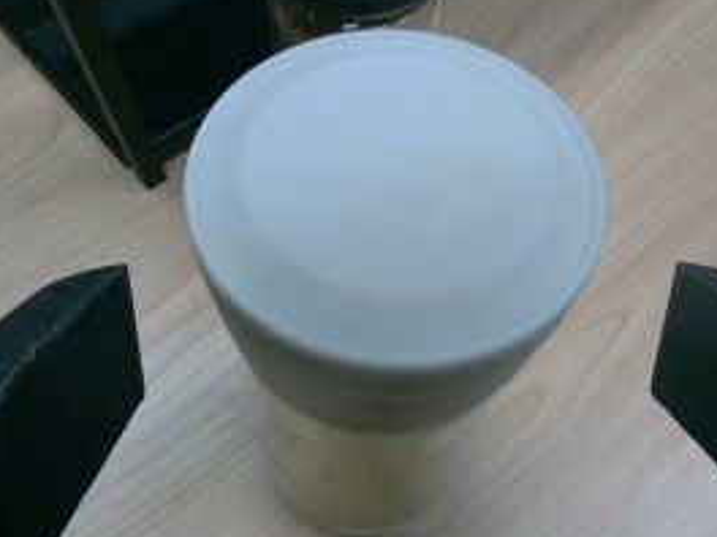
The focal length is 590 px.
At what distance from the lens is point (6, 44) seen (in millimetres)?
284

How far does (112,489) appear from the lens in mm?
180

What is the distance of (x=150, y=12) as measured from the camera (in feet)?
0.946

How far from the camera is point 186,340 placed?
0.677 ft

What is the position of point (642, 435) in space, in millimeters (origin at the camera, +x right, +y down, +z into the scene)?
(95, 56, 196)

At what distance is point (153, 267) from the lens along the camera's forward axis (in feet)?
0.728

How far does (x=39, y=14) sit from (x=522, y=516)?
0.308 metres

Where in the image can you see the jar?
[392, 275]

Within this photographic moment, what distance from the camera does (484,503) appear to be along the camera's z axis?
0.600ft

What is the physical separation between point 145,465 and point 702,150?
0.263 meters

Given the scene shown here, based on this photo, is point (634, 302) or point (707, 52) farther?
point (707, 52)

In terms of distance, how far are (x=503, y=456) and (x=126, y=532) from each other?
12.0 cm

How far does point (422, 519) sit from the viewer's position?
0.180 meters

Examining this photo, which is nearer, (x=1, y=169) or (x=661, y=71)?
(x=1, y=169)

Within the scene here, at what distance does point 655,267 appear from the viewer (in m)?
0.231

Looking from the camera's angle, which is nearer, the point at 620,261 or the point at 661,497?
the point at 661,497

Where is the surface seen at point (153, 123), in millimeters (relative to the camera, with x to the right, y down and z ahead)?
(-87, -62, 251)

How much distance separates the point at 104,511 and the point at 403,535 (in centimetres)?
9.2
